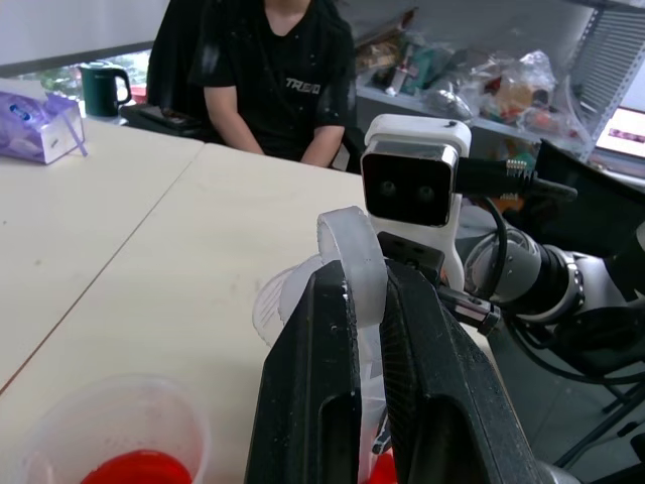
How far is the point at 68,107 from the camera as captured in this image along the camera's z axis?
1.711 ft

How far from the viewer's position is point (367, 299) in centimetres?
9.2

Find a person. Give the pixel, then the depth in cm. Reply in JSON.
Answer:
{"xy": [272, 71], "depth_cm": 99.7}

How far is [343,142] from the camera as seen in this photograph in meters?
1.063

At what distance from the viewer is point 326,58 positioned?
3.322 feet

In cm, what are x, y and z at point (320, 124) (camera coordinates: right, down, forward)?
(-0.1, -31.7, 104.6)

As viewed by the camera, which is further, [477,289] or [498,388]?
[477,289]

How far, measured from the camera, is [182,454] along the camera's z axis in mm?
222

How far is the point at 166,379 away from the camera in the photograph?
11.51 inches

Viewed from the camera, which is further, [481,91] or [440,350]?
[481,91]

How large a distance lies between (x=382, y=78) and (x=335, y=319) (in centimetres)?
155.6

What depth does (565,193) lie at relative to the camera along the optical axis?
17.8cm

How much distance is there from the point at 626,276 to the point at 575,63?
147.7 cm

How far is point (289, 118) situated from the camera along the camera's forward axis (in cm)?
105.7

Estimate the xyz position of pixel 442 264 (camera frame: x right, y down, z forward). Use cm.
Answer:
(6.3, 1.0, 20.7)

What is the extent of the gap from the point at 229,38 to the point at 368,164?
37.19 inches

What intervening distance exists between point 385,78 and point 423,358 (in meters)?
1.561

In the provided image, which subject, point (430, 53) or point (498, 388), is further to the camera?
point (430, 53)
